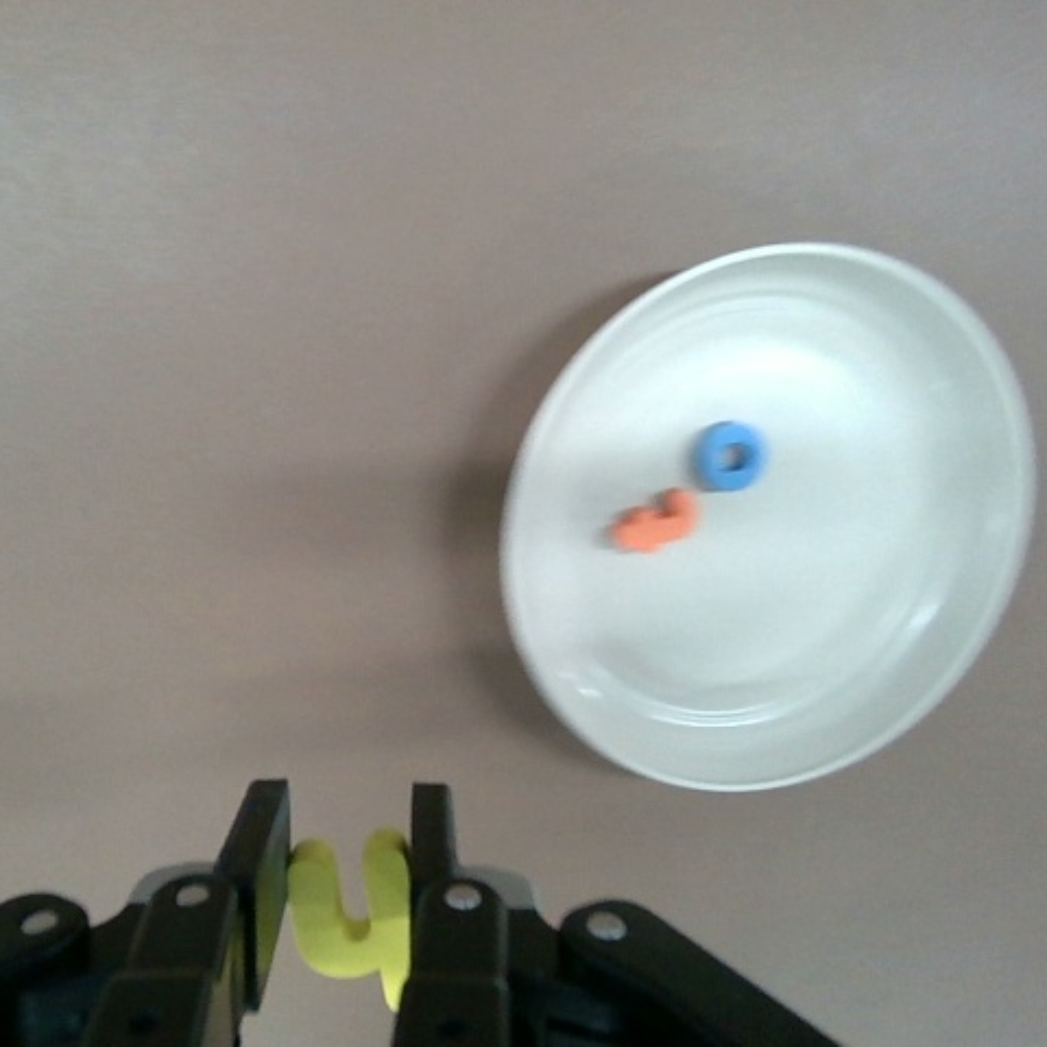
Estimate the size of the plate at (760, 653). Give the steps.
Real size ≈ 20.0 cm
Opposite edges: (767, 247), (767, 786)
Size in the image = 786 - 247 = 539 px
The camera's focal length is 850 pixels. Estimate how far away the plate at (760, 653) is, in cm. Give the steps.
Depth = focal length × real size / size in the image = 850 × 20.0 / 539 = 31.5 cm
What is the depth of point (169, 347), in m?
0.28
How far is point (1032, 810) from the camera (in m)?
0.37
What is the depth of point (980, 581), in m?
0.32
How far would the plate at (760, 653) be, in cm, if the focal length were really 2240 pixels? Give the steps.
Depth = focal length × real size / size in the image = 2240 × 20.0 / 539 = 83.1 cm
